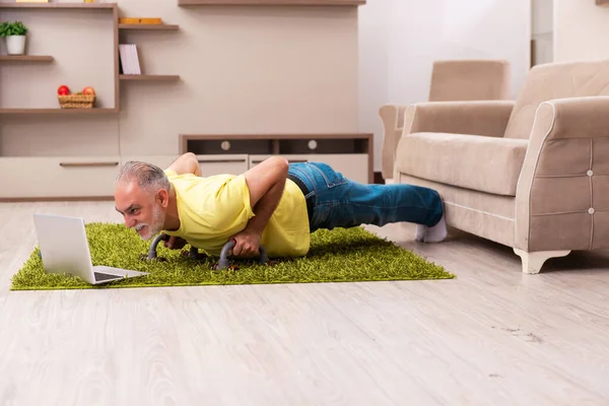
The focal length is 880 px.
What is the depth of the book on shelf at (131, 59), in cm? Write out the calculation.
Opposite edges: (127, 43), (132, 74)
Actual size ≈ 20.7 cm
Size in pixels = √((132 − 127)² + (74 − 43)²) = 31 px
Distance from the camera = focal length × actual size / size in pixels = 880 × 20.7 / 31 = 587.6 cm
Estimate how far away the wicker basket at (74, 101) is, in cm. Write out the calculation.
Opposite edges: (58, 100), (95, 100)
Actual size ≈ 24.8 cm
Size in pixels = 95 − 58 = 37 px
Distance from the camera = focal length × actual size / size in pixels = 880 × 24.8 / 37 = 589.8 cm
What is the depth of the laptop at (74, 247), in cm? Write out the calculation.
Opposite edges: (38, 244), (147, 273)
Actual size ≈ 35.9 cm
Size in pixels = √((147 − 38)² + (273 − 244)²) = 113 px
Distance from the camera = focal length × actual size / size in pixels = 880 × 35.9 / 113 = 279.6 cm
